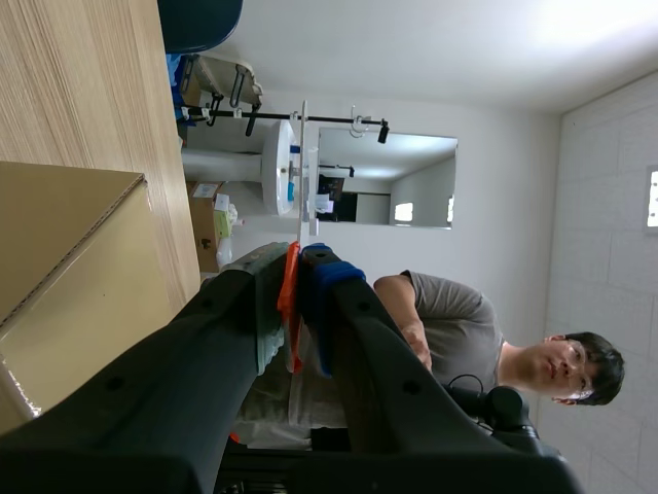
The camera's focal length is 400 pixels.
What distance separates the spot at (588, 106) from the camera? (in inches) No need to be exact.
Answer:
roughly 88 inches
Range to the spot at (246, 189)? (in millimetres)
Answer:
roughly 2399 millimetres
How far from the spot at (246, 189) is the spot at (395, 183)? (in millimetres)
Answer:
roughly 990 millimetres
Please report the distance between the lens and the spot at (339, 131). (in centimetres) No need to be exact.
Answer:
roughly 251 centimetres
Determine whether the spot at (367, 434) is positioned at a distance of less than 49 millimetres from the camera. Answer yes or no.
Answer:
no
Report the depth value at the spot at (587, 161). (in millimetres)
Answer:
roughly 2219 millimetres
